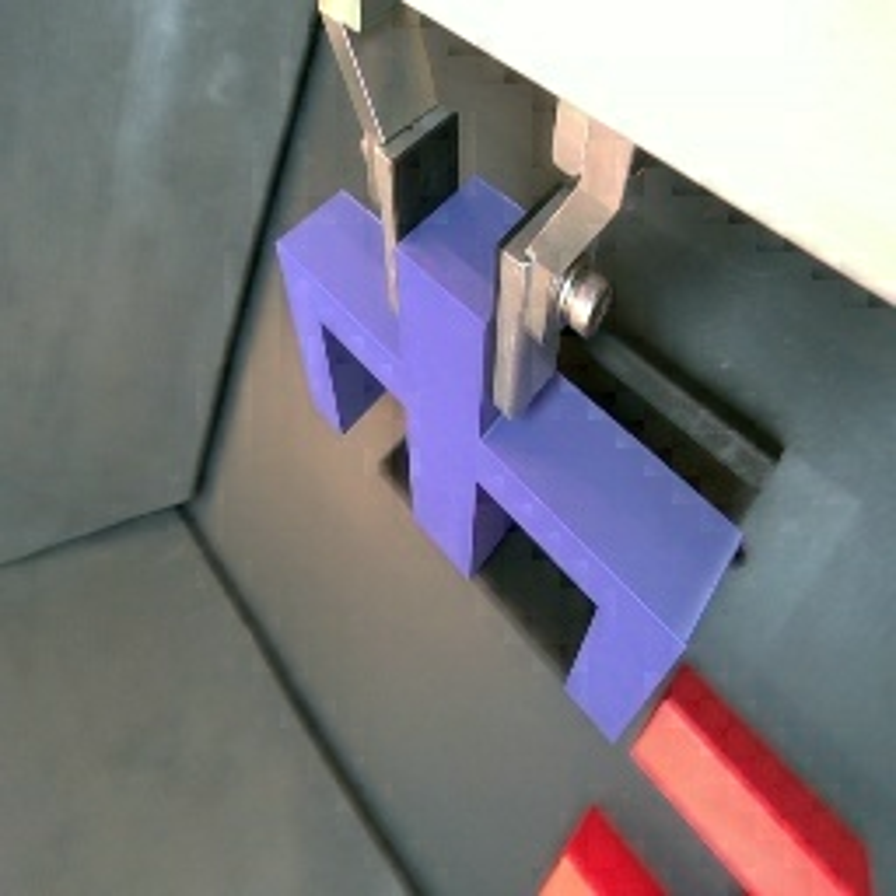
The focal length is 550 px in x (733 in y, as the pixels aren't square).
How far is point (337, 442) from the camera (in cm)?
29.8
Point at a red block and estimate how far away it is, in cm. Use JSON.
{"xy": [729, 785], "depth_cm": 16.8}
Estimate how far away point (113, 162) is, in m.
0.297
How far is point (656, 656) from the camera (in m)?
0.134
